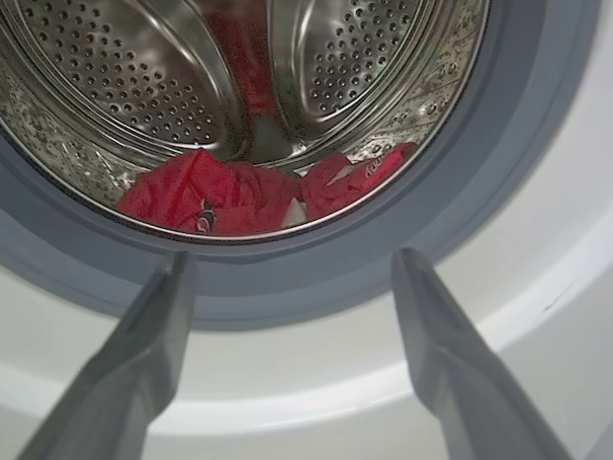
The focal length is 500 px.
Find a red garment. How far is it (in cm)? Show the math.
Location: (200, 195)
Opposite edges: (138, 176), (284, 215)
Apparent size = √((284 - 138)² + (215 - 176)²) = 151 px
Physical size ≈ 15.1 cm
Distance = focal length × physical size / apparent size = 500 × 15.1 / 151 = 50.0 cm
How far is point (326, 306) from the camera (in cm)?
32.2
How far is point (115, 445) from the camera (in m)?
0.07
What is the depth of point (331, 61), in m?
0.62
